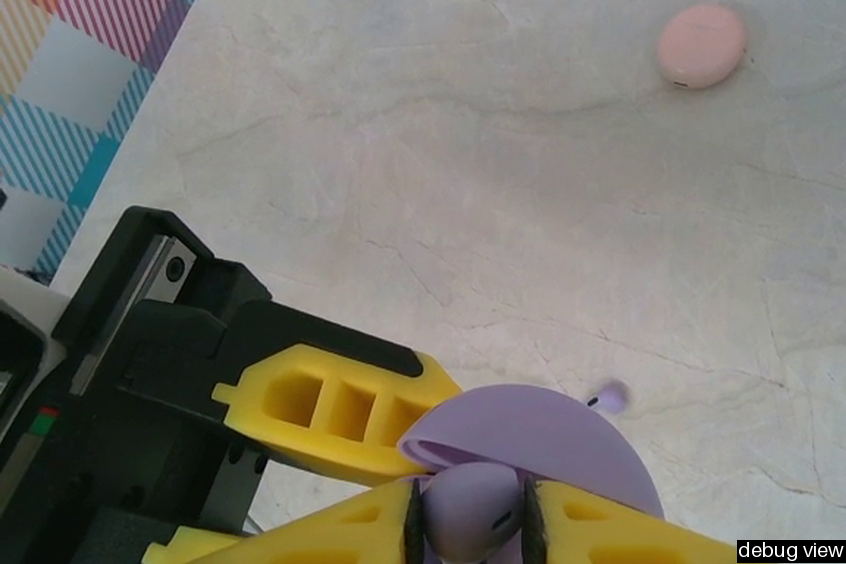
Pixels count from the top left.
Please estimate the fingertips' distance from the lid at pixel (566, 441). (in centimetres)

about 2.1 centimetres

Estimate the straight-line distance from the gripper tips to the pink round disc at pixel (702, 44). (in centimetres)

about 33.5 centimetres

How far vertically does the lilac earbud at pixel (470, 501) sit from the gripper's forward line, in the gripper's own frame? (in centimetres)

0.4 centimetres up

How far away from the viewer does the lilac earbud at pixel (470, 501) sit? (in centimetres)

about 8.9 centimetres

